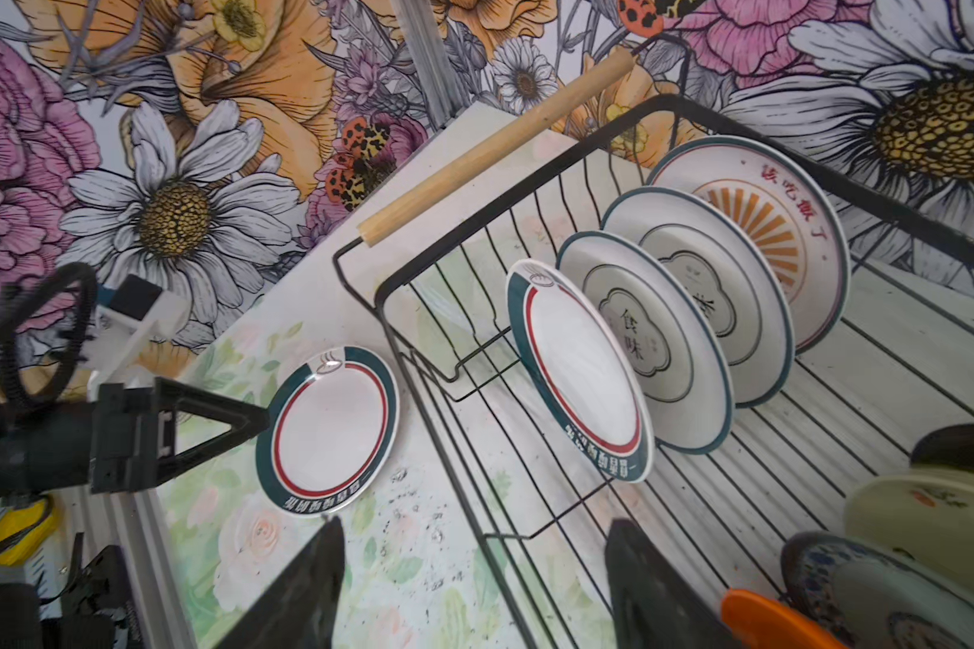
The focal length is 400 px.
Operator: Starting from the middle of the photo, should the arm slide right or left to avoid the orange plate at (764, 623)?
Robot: left
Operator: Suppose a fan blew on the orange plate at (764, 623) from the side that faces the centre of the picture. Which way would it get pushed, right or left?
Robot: right
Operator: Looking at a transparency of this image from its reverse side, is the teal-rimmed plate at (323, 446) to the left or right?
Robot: right
